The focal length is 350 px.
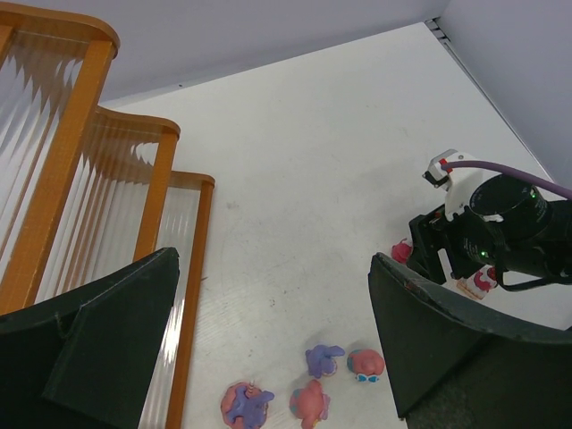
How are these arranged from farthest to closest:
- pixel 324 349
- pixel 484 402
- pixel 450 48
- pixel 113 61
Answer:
1. pixel 450 48
2. pixel 113 61
3. pixel 324 349
4. pixel 484 402

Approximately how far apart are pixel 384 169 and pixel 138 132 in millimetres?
440

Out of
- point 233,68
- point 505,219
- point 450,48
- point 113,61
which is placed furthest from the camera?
point 450,48

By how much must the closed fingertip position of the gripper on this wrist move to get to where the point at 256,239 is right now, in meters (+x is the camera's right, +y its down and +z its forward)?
(-0.042, 0.018, 0.433)

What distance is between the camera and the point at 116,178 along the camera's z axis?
1.893 ft

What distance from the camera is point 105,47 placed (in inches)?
12.81

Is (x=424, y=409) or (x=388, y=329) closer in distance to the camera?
(x=424, y=409)

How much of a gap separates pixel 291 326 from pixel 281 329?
0.056 feet

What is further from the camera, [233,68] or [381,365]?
[233,68]

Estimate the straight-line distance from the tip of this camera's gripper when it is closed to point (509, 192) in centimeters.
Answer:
28.4

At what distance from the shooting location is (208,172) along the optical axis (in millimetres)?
618

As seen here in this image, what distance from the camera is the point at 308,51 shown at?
0.78 metres

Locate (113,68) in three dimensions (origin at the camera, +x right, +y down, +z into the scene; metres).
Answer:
(-0.303, -0.265, 0.615)

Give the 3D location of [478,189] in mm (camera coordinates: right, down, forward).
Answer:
(198, -30, 356)

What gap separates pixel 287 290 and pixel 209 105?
38.2 centimetres

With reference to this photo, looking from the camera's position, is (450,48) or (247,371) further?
(450,48)

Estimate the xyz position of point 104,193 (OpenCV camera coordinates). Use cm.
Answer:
(-29.2, -4.0, 56.5)

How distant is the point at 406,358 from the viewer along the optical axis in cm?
10.3

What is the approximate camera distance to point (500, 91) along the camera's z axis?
0.81 metres

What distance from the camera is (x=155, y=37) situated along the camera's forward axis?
596mm

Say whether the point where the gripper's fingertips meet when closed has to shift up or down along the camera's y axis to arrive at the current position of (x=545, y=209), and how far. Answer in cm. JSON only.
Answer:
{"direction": "up", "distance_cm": 2.5}

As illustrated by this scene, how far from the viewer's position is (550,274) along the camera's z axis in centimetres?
32.5

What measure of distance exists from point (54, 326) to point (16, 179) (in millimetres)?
377

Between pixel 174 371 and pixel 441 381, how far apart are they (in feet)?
1.57

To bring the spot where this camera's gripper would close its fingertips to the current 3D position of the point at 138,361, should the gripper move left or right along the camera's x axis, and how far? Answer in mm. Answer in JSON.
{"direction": "left", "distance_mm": 42}

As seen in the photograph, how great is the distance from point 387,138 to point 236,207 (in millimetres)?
337

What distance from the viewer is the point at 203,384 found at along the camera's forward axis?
49.0cm
